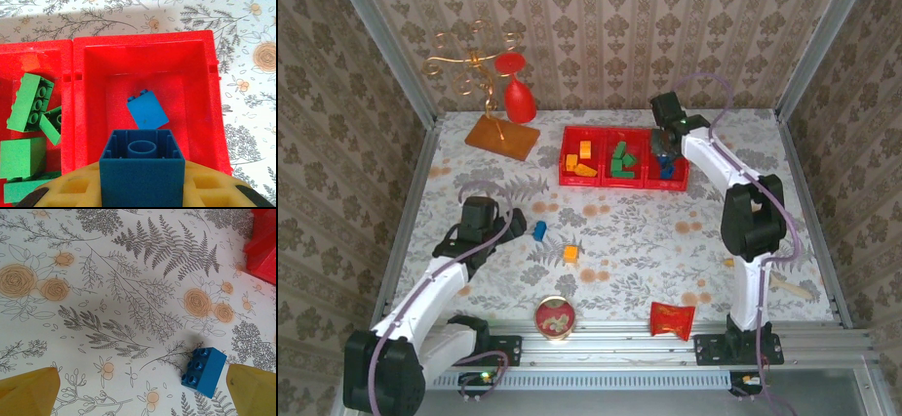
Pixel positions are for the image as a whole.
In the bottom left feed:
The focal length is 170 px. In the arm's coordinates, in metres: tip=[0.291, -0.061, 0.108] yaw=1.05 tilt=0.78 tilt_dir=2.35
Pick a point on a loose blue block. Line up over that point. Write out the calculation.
Loose blue block: pixel (204, 372)
Going straight down, the gripper lands at: (119, 369)
Error right in the image ≈ 0.081 m
Error up in the image ≈ -0.004 m
Image right, in the arm's axes = (cos(yaw), sin(yaw)) = (cos(1.05), sin(1.05)) = (0.498, 0.867)
Image up, in the arm's axes = (-sin(yaw), cos(yaw)) = (-0.867, 0.498)
Move = error right × image right + error up × image up = 0.081 × (0.498, 0.867) + (-0.004) × (-0.867, 0.498) = (0.044, 0.068) m
New position = tip + move = (0.291, -0.061) + (0.044, 0.068) = (0.335, 0.007) m
Distance to move = √(0.044² + 0.068²) = 0.081 m
Lined up before moving (within 0.02 m)? 0.081 ≥ 0.02, so no
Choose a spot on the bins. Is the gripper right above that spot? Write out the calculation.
Bins: pixel (263, 248)
Going straight down, the gripper lands at: (119, 369)
Error right in the image ≈ 0.191 m
Error up in the image ≈ 0.156 m
Image right, in the arm's axes = (cos(yaw), sin(yaw)) = (cos(1.05), sin(1.05)) = (0.498, 0.867)
Image up, in the arm's axes = (-sin(yaw), cos(yaw)) = (-0.867, 0.498)
Move = error right × image right + error up × image up = 0.191 × (0.498, 0.867) + 0.156 × (-0.867, 0.498) = (-0.040, 0.243) m
New position = tip + move = (0.291, -0.061) + (-0.040, 0.243) = (0.251, 0.182) m
Distance to move = √((-0.040)² + 0.243²) = 0.246 m
Lined up (within 0.02 m)? 0.246 ≥ 0.02, so no
